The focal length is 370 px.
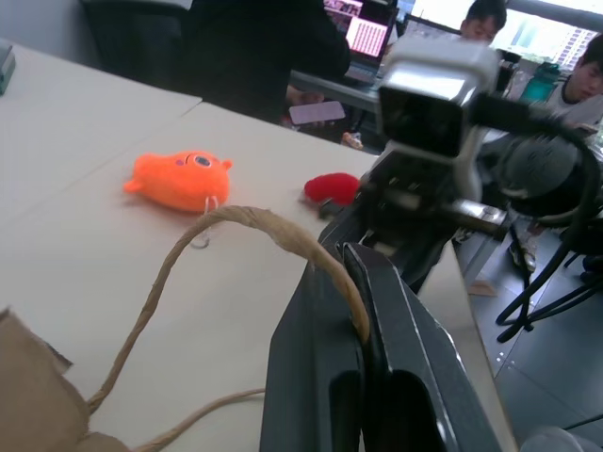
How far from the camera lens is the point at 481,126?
17.6 centimetres

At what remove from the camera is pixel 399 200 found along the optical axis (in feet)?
0.661

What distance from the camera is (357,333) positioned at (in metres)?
0.062

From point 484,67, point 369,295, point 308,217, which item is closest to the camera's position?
point 369,295

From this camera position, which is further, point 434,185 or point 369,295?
point 434,185

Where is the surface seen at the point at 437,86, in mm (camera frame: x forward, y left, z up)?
(158, -58, 61)

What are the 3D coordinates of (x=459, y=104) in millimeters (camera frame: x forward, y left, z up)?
(154, -66, 51)

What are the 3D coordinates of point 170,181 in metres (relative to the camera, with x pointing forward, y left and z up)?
(0.387, 0.136, 0.049)

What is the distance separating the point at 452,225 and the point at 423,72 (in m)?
0.080

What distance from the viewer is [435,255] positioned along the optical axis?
200mm

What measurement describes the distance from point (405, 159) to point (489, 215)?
5.3 centimetres

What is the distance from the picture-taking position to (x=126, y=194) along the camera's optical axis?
43.8 cm

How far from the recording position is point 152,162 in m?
0.403

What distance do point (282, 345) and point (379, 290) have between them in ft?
0.067

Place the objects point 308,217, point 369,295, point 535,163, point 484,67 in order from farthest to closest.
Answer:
point 308,217 → point 535,163 → point 484,67 → point 369,295

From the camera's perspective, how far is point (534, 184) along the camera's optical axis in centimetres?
26.8

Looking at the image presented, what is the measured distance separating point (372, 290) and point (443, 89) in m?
0.121

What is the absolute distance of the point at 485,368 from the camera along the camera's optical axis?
1.038ft

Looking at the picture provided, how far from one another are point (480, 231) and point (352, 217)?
0.220ft

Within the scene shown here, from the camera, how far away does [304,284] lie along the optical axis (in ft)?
0.242

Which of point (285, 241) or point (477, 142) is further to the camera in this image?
point (477, 142)
